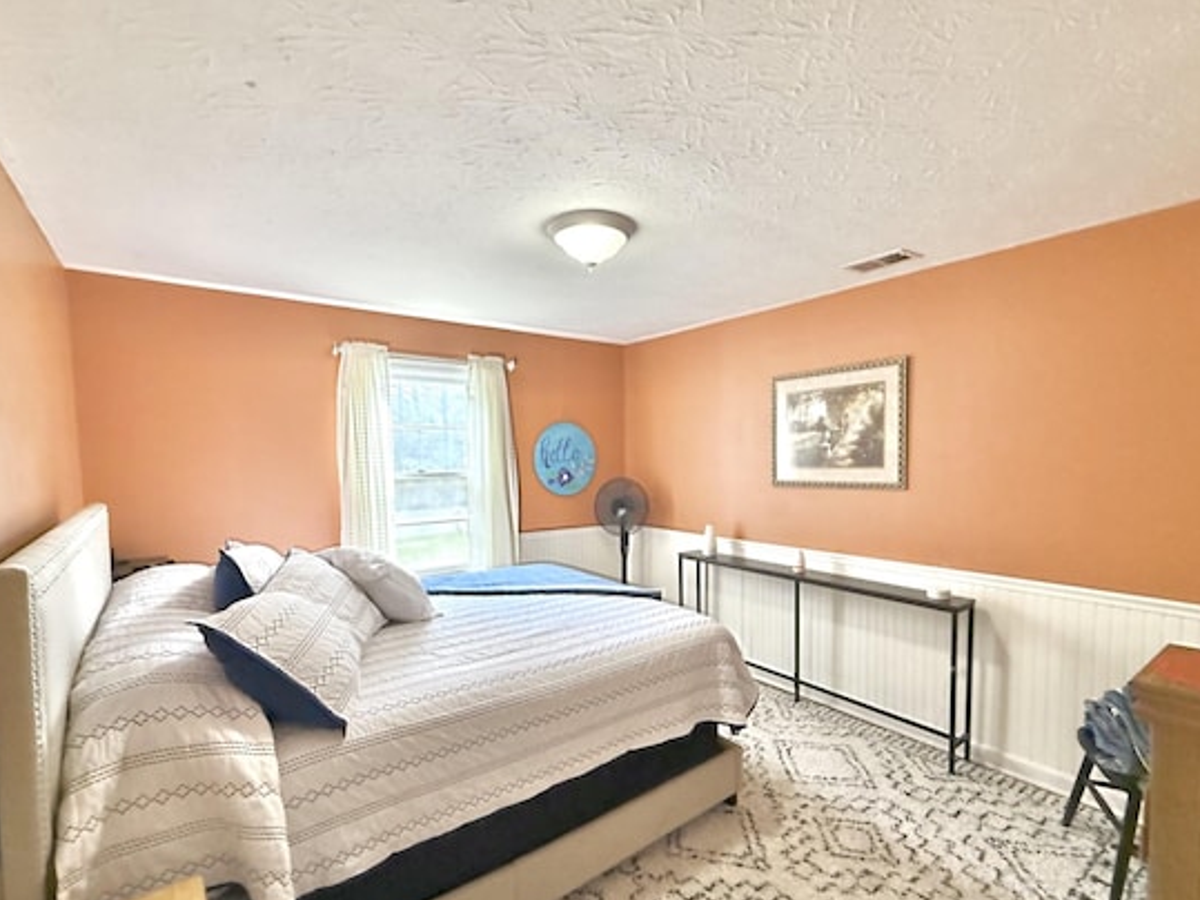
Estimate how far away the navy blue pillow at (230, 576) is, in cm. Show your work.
Edge pixels: (224, 549), (224, 610)
Real size ≈ 19.8 cm
Size in pixels = 610 - 549 = 61 px
Focal length ≈ 590 px
Depth = focal length · real size / size in pixels = 590 · 19.8 / 61 = 191.5 cm
